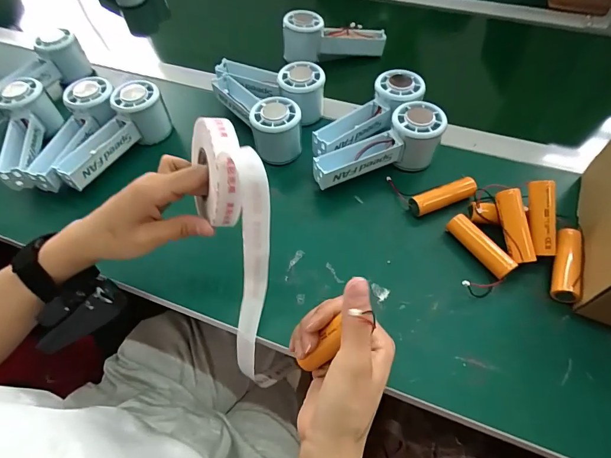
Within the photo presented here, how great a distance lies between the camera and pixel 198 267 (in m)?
0.372

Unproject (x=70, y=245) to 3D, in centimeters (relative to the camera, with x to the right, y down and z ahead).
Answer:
(-18.5, 1.3, 28.3)

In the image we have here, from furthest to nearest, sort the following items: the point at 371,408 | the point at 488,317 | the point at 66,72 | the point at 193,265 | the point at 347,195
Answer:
the point at 66,72
the point at 347,195
the point at 193,265
the point at 488,317
the point at 371,408

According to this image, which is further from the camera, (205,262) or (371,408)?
(205,262)

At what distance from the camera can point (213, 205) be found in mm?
263

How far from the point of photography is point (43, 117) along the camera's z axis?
46.5 centimetres

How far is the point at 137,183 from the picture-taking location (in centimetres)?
27.1

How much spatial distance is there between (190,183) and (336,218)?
17.6cm

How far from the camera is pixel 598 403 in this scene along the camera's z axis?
286 mm

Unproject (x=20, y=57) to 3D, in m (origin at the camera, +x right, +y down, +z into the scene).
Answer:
(-0.482, -0.290, 0.610)

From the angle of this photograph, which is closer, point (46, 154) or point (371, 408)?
point (371, 408)

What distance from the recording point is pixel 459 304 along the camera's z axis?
336 millimetres

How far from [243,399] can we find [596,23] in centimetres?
79.7

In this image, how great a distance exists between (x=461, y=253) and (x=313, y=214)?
0.159 meters

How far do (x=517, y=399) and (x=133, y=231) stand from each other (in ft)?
1.080

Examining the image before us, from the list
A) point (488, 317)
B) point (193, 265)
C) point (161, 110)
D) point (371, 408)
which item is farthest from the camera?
point (161, 110)

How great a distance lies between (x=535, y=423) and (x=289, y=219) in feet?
0.917

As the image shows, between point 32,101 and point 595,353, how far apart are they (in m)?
0.654

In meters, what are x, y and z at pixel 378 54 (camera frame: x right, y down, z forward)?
(0.113, -0.269, 0.557)

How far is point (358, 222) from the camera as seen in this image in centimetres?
39.2

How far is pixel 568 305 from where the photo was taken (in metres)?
0.328

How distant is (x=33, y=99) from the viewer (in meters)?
0.446

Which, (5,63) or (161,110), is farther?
(5,63)
